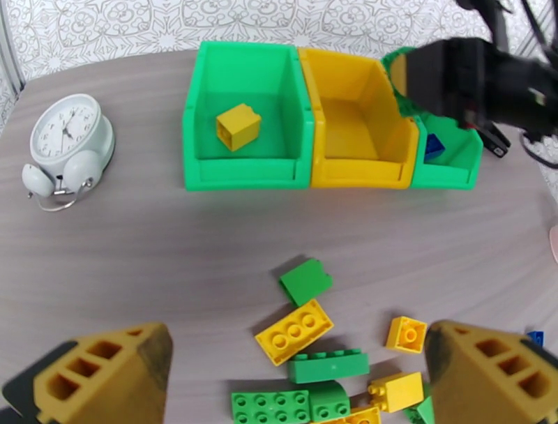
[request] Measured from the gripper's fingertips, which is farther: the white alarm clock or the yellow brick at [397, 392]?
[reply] the white alarm clock
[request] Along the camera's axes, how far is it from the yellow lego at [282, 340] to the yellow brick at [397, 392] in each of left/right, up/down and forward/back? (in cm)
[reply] right 10.2 cm / down 4.9 cm / back 2.9 cm
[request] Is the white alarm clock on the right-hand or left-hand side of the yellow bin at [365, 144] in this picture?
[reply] left
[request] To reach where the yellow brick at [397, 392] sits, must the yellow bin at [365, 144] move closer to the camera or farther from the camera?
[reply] closer
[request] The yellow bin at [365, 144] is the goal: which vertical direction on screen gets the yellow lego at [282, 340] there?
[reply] up
